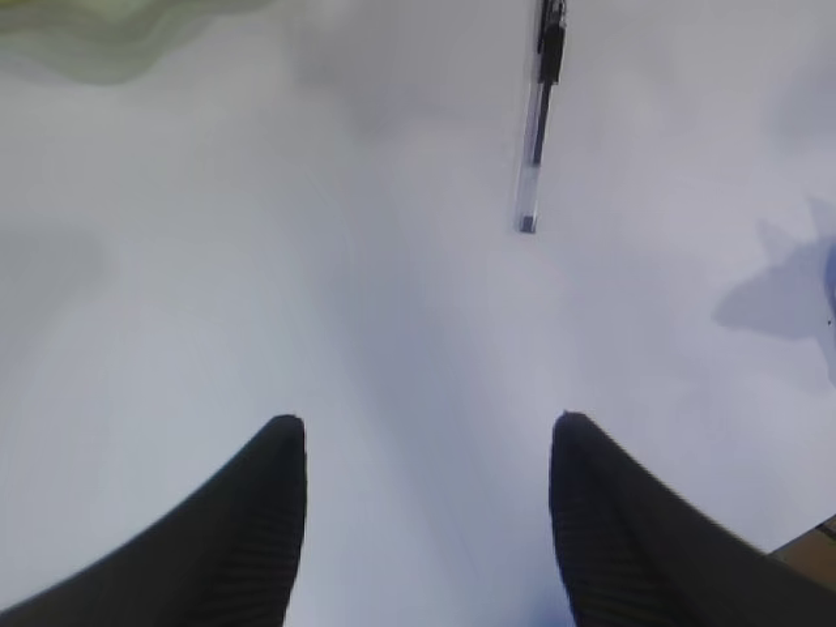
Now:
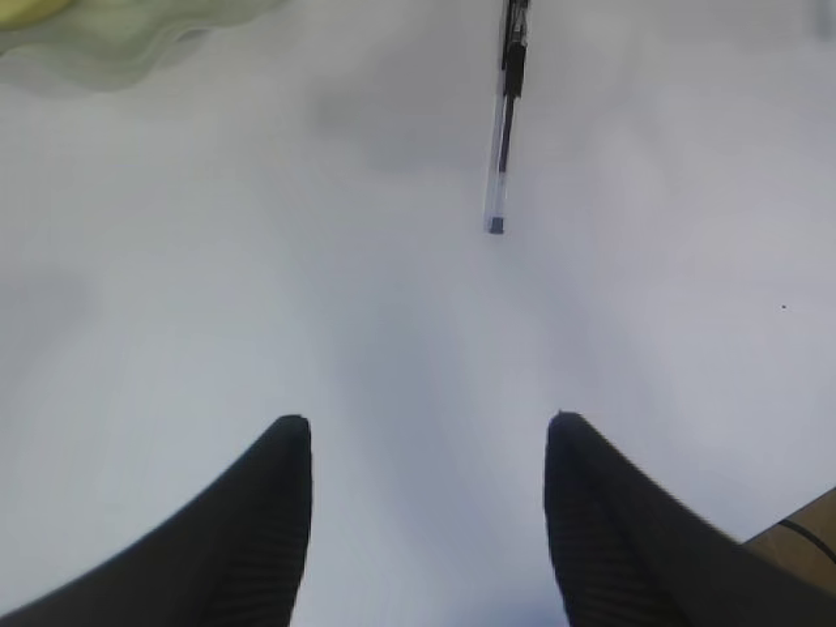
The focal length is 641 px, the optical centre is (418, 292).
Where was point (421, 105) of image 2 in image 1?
[449, 91]
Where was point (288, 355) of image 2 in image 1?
[305, 362]
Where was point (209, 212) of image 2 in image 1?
[222, 208]
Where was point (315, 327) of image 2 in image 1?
[334, 331]
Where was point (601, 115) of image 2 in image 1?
[642, 103]
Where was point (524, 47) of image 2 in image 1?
[563, 29]
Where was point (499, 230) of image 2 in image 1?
[530, 230]
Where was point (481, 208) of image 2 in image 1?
[511, 205]
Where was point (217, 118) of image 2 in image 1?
[230, 105]
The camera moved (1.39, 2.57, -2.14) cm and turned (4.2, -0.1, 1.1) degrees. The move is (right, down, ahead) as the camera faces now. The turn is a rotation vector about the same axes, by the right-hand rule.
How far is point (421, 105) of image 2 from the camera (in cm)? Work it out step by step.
In image 1: (449, 91)
Lens distortion: small
Corrected for the turn = (449, 91) rotated by (-4.2, 0.1, -1.1) degrees = (446, 141)
Shift in y = 141 − 105 = 36 px
Pixels from centre = 141 − 292 = -151 px
Depth = (focal length × move down − pixels from centre × move ahead) / shift = (641 × 2.57 − (-151) × (-2.14)) / 36 = (1647.37 − 323.14) / 36 = 1324.23 / 36 = 36.8 cm
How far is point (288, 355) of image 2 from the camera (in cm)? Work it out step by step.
In image 1: (305, 362)
Lens distortion: small
Corrected for the turn = (305, 362) rotated by (-4.2, 0.1, -1.1) degrees = (307, 412)
Shift in y = 412 − 355 = 57 px
Pixels from centre = 412 − 292 = 120 px
Depth = (focal length × move down − pixels from centre × move ahead) / shift = (641 × 2.57 − 120 × (-2.14)) / 57 = (1647.37 − (-256.8)) / 57 = 1904.17 / 57 = 33.4 cm
